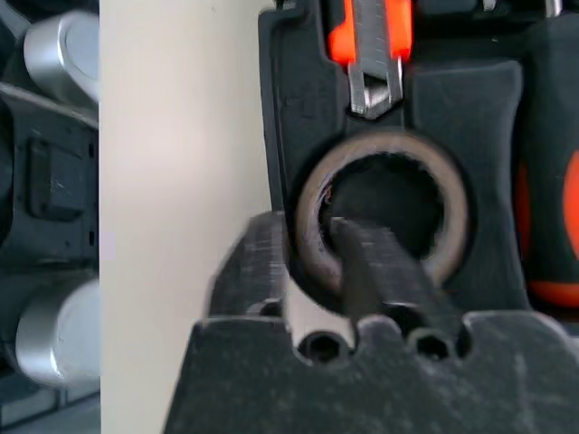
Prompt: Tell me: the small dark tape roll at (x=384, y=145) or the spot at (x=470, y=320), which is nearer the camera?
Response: spot at (x=470, y=320)

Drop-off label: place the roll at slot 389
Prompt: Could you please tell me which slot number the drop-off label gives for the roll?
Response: Slot 389.

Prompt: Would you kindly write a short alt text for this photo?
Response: A dark gripper reaches over a ring-shaped roll sitting in a black molded tool case.

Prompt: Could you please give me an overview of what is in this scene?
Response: A dark gripper is seen from above, reaching toward a ring-shaped roll in a black molded case. An orange and grey cutter sits above the roll, and a black and orange handle is at the right. A pale surface runs down the left, with dark equipment and silver cylindrical parts beyond it.

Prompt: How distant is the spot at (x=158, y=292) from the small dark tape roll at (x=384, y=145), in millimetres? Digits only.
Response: 102

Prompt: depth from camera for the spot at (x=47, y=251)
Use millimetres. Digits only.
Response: 277

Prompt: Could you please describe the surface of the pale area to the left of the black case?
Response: It looks plain and smooth, with no visible pattern.

